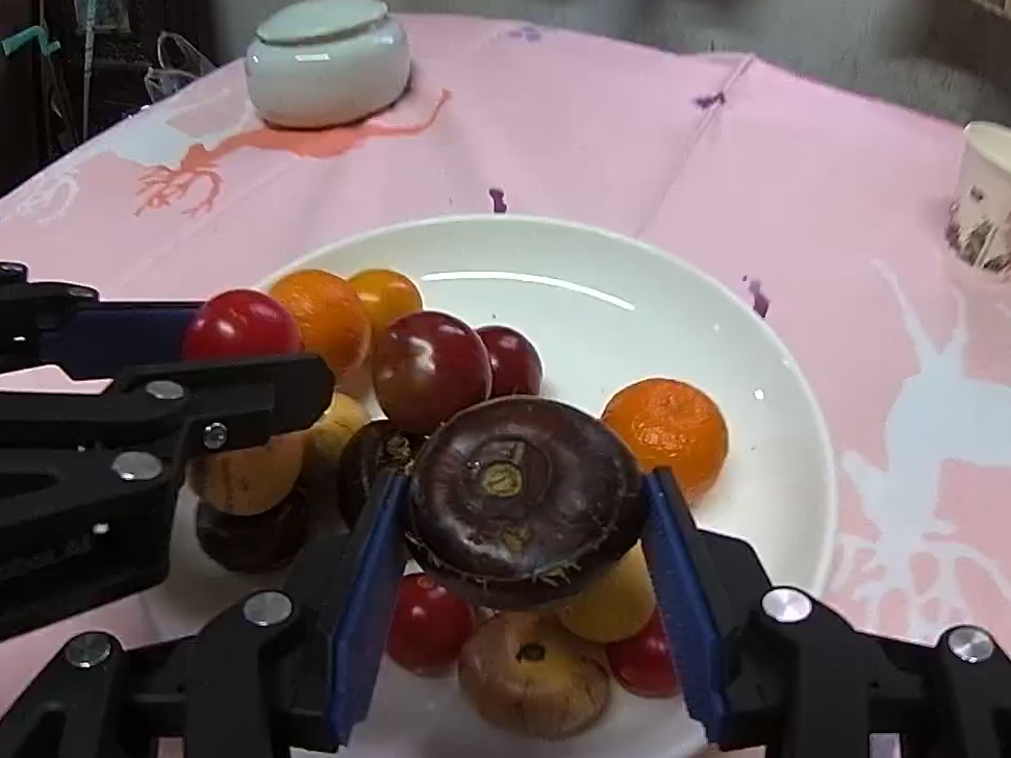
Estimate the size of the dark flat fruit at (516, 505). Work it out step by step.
Physical span ~ 4.2 cm
Edge pixels: (436, 581), (603, 424)
Apparent span = sqrt((603 - 436)**2 + (581 - 424)**2) = 229 px
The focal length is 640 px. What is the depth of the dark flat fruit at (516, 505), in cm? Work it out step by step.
Depth = focal length * physical span / apparent span = 640 * 4.2 / 229 = 11.7 cm
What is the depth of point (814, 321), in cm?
30.5
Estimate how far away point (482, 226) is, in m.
0.306
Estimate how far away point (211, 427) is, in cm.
10.6
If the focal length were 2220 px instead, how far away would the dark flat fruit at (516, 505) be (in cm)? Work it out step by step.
Depth = focal length * physical span / apparent span = 2220 * 4.2 / 229 = 40.7 cm
